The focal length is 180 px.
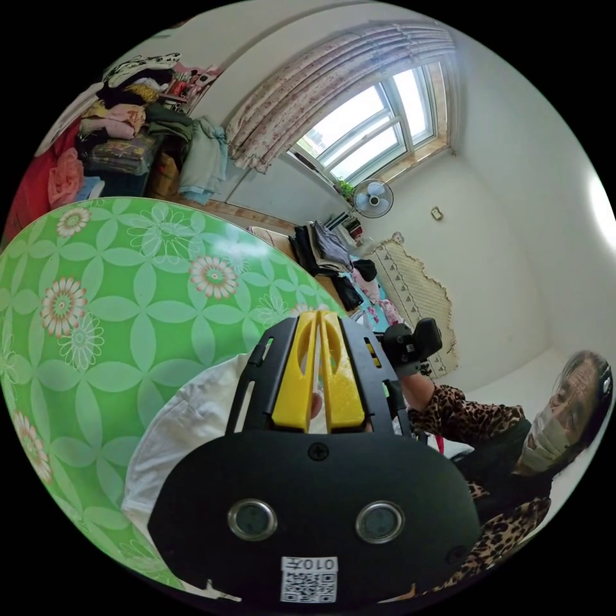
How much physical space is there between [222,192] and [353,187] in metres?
1.479

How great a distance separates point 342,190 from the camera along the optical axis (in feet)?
5.462

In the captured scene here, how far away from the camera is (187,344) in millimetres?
164

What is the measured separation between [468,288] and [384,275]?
1.053 m

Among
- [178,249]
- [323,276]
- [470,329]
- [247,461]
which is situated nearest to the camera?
[247,461]

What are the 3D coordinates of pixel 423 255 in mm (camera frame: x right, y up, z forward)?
(1355, 716, 1869)

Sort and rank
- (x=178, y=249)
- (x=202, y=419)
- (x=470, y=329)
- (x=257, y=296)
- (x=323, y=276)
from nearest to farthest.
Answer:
(x=202, y=419) < (x=178, y=249) < (x=257, y=296) < (x=323, y=276) < (x=470, y=329)

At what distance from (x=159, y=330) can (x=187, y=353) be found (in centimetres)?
3.9

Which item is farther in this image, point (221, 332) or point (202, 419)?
point (221, 332)

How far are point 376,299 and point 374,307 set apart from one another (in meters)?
0.065

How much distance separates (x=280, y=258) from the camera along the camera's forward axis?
353 millimetres

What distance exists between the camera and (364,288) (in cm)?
149.9

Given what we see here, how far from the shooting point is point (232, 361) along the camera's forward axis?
0.617 ft

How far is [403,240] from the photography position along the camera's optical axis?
1.967 meters

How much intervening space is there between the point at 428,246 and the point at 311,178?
1.542 metres

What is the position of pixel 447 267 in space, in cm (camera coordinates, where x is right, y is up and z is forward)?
(161.7, 55.9, 173.5)

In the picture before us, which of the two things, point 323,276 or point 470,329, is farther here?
point 470,329

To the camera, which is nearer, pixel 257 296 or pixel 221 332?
pixel 221 332

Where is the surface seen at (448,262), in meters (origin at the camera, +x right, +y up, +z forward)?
(1.625, 0.612, 1.723)

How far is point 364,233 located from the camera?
2196 mm

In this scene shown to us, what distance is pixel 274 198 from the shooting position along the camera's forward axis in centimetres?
139.5

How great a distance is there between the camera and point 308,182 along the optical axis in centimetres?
136.3

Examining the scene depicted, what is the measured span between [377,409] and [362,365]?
0.076 ft
